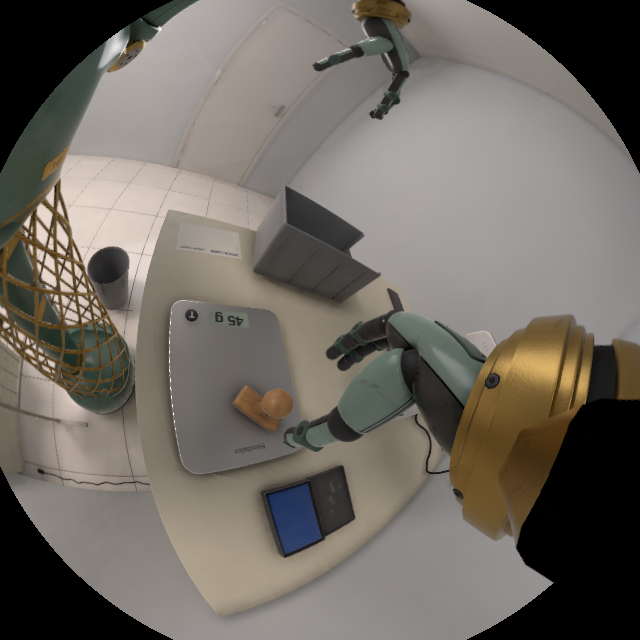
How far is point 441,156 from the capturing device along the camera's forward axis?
2.830ft

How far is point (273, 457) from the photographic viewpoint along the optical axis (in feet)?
0.731

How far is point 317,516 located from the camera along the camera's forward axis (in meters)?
0.209

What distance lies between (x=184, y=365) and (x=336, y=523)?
1.061 ft

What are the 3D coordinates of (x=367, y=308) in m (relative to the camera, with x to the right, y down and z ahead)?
(0.133, -0.032, 0.581)

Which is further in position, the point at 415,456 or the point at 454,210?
the point at 454,210

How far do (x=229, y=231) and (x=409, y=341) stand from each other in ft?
1.379

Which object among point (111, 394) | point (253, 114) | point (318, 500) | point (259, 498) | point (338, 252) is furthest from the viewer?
point (253, 114)

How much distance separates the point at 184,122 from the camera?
1.084m

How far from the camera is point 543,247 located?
20.11 inches

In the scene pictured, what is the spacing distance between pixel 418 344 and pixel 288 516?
0.280 meters

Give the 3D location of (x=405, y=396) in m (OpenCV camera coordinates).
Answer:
(0.031, 0.028, 0.069)

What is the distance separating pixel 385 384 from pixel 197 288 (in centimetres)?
30.9

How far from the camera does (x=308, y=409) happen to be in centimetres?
31.3

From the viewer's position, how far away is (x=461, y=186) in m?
0.801

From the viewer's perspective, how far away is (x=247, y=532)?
6.14 inches

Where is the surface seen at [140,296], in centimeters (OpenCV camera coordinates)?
(-103.5, -13.5, 91.0)

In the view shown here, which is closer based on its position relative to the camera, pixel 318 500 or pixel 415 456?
pixel 318 500

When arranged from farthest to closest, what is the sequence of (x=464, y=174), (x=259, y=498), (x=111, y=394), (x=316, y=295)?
(x=464, y=174) → (x=111, y=394) → (x=316, y=295) → (x=259, y=498)

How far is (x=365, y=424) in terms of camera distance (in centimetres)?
7.6

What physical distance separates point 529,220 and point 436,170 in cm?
61.9

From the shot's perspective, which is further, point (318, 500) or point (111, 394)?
point (111, 394)

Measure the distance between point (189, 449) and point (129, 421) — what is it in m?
0.931
